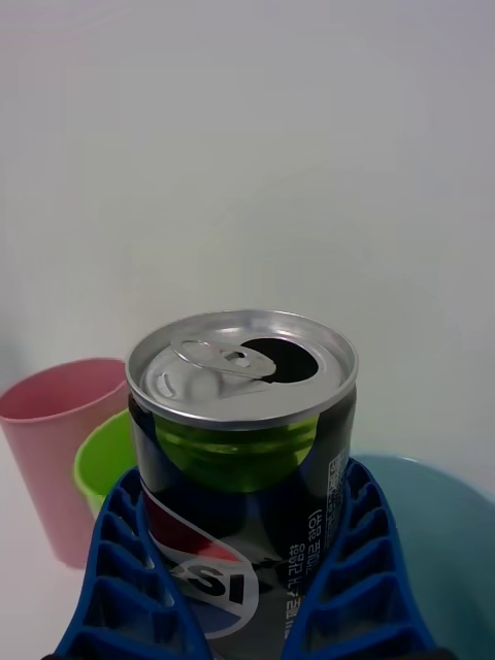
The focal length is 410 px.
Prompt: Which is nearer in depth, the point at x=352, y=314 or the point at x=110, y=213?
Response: point at x=352, y=314

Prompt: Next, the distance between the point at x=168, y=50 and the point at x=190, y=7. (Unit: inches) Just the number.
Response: 1.6

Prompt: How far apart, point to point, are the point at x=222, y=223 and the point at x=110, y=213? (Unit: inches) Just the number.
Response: 7.5

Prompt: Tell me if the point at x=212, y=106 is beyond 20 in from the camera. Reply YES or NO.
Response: NO.

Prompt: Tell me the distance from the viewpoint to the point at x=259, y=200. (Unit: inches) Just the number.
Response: 14.8

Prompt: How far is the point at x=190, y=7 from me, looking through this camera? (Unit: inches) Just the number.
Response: 14.4

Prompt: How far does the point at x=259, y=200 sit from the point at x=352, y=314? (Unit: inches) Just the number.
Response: 5.3

